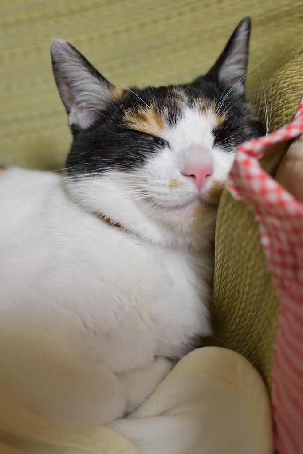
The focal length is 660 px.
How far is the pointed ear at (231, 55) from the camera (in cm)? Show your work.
Edges: (249, 17), (208, 80)
True span ≈ 4.8 cm
Span in pixels = √((249 − 208)² + (80 − 17)²) = 75 px
Distance = focal length × true span / span in pixels = 660 × 4.8 / 75 = 42.2 cm
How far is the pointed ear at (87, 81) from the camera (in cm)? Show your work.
Edges: (52, 40), (114, 99)
True span ≈ 5.3 cm
Span in pixels = √((114 − 52)² + (99 − 40)²) = 86 px
Distance = focal length × true span / span in pixels = 660 × 5.3 / 86 = 40.7 cm
